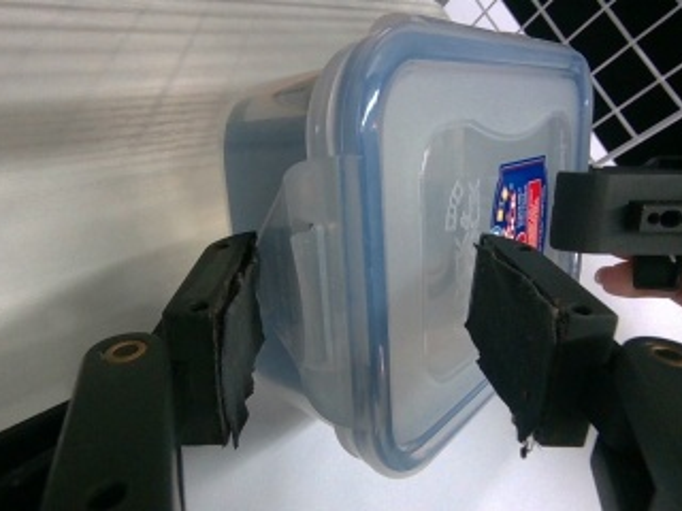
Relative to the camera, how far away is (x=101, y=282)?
117mm

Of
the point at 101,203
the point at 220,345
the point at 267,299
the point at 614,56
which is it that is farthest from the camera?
the point at 614,56

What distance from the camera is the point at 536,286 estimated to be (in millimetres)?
79

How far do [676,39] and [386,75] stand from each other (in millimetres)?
255

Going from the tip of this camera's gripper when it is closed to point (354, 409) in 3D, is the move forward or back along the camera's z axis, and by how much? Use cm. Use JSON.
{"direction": "back", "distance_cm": 2.2}

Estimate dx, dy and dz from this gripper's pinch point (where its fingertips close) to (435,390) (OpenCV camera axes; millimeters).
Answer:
(18, 26, 3)

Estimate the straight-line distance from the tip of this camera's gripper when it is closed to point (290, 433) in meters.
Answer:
0.061

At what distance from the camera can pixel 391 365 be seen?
0.094 metres

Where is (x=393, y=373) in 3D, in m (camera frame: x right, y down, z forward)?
(0.011, 0.024, 0.096)

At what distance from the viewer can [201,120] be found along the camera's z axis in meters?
0.158

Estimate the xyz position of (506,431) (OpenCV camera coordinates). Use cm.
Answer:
(7.0, 7.5, 19.9)

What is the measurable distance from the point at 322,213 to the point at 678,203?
0.347ft

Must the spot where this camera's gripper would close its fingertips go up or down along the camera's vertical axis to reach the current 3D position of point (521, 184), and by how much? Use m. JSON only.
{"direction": "up", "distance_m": 0.029}

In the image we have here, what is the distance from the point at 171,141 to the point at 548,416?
130 millimetres

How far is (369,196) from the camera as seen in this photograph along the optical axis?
0.081 meters

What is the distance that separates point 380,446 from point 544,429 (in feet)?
0.109

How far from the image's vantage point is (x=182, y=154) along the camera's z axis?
0.484 feet

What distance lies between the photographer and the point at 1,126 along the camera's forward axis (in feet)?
0.388

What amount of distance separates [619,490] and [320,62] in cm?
19.8

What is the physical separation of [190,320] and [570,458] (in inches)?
8.27

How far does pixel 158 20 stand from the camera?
167mm

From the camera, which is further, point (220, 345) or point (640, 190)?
point (640, 190)

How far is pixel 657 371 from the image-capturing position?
63mm

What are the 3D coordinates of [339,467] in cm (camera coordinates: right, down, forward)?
(-0.1, 6.8, 14.8)

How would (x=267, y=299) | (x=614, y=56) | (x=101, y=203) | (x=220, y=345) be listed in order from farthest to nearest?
1. (x=614, y=56)
2. (x=101, y=203)
3. (x=267, y=299)
4. (x=220, y=345)

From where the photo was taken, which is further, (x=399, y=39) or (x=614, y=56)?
(x=614, y=56)

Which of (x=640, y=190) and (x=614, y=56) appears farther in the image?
(x=614, y=56)
